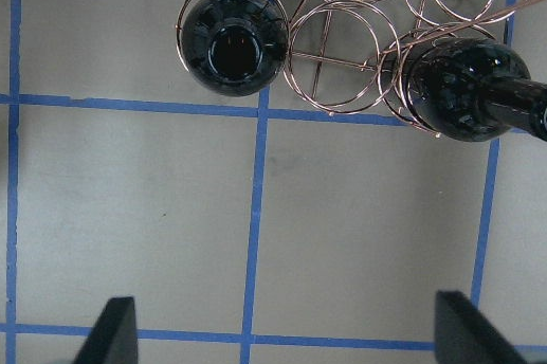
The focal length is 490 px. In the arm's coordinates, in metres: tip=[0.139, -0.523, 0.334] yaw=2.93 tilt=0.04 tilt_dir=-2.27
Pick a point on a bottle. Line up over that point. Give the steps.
Bottle: at (235, 31)
Spot straight below the gripper: (252, 163)
Error right in the image ~ -0.015 m
Error up in the image ~ 0.097 m
Image right, in the arm's axes = (cos(yaw), sin(yaw)) = (cos(2.93), sin(2.93)) = (-0.978, 0.210)
Image up, in the arm's axes = (-sin(yaw), cos(yaw)) = (-0.210, -0.978)
Move = error right * image right + error up * image up = -0.015 * (-0.978, 0.210) + 0.097 * (-0.210, -0.978) = (-0.006, -0.098) m
Goal = tip + move = (0.139, -0.523) + (-0.006, -0.098) = (0.133, -0.621) m
Length of the move = sqrt((-0.006)**2 + (-0.098)**2) = 0.098 m
Lined up already (within 0.02 m)? 0.098 >= 0.02, so no
